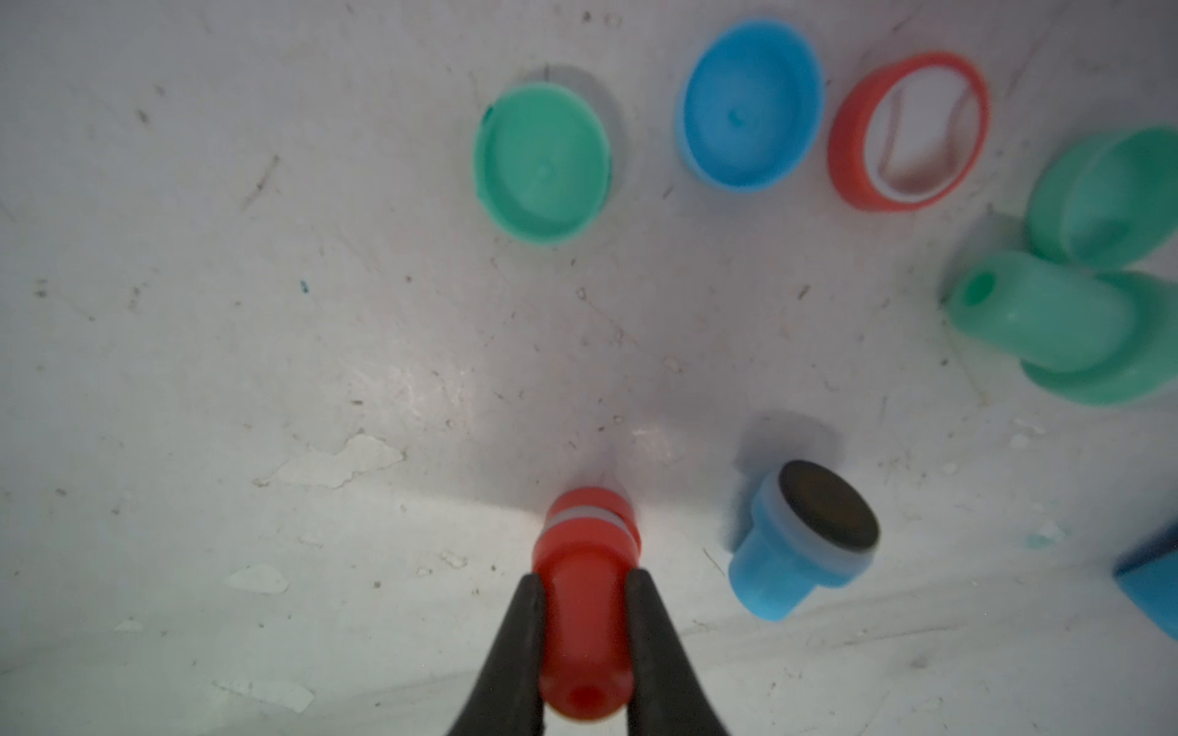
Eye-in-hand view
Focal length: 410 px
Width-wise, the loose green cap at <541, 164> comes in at 2.7 cm.
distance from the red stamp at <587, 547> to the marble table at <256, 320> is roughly 8.9 cm
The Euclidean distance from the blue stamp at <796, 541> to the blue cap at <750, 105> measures 8.8 cm.
